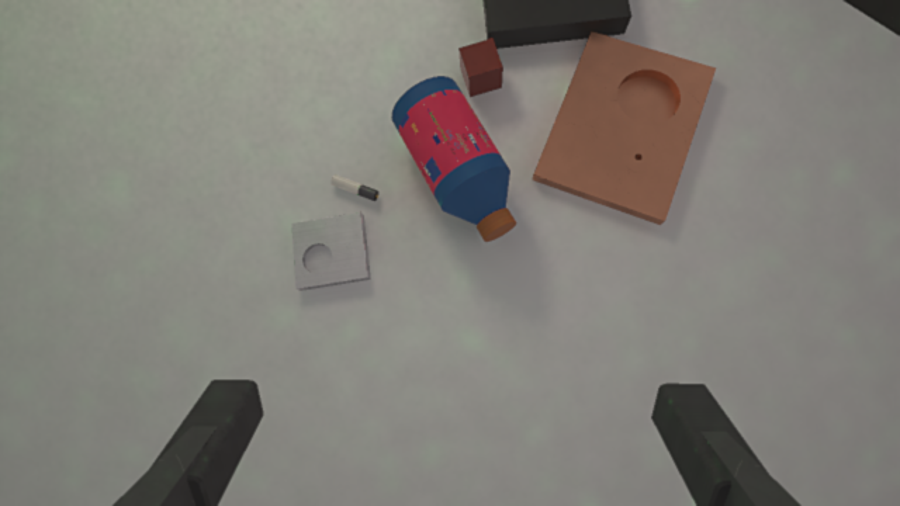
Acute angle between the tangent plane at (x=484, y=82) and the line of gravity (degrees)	0 deg
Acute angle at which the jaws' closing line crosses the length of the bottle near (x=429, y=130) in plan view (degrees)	62 deg
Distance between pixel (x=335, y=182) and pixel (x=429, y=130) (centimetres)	10.7 cm
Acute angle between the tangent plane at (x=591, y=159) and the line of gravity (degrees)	90 deg
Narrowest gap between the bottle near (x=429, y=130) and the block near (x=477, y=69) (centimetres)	1.4 cm
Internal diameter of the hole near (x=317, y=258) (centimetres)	2.7 cm
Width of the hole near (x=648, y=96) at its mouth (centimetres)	5.5 cm
